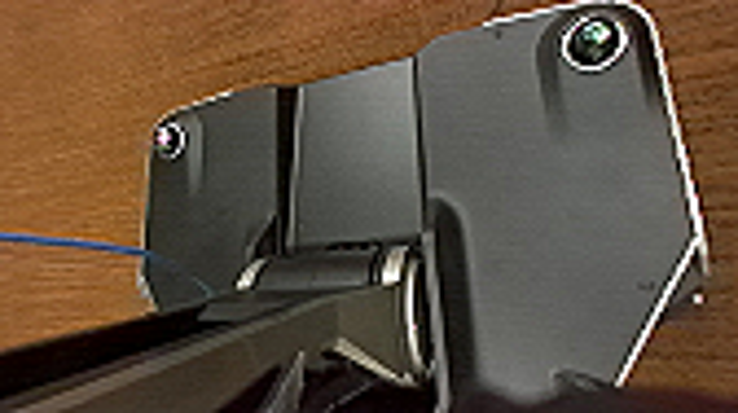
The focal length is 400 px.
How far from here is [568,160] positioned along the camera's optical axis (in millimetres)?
381

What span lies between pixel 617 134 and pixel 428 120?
0.180m

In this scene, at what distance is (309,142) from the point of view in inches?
20.75

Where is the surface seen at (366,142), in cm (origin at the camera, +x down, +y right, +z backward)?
(-8.0, -0.2, -49.6)

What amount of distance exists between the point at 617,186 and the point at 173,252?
537 millimetres

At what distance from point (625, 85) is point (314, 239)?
1.197ft

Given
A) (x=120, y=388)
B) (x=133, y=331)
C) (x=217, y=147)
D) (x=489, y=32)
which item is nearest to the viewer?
(x=120, y=388)

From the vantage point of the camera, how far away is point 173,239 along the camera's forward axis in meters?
0.552

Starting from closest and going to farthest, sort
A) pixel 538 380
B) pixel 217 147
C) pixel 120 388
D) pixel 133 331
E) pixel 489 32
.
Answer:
1. pixel 120 388
2. pixel 133 331
3. pixel 538 380
4. pixel 489 32
5. pixel 217 147

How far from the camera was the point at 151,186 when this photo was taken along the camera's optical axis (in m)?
0.582

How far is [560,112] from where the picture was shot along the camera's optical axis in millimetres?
389

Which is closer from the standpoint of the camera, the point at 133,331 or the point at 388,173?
the point at 133,331

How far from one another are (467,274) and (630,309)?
13.8 centimetres

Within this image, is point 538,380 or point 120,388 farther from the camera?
point 538,380

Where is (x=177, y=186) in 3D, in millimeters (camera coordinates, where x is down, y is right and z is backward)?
(-28, -270, -564)

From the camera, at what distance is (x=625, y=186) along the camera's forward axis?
36.0 cm

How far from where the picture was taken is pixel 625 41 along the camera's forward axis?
0.370 meters

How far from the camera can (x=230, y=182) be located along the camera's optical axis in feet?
1.736

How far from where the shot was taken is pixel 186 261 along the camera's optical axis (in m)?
0.538

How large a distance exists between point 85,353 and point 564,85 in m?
0.432

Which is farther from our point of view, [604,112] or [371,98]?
[371,98]

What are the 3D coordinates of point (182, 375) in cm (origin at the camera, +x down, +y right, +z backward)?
(6.4, -7.0, -14.9)

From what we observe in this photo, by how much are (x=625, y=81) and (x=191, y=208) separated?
1.742 feet
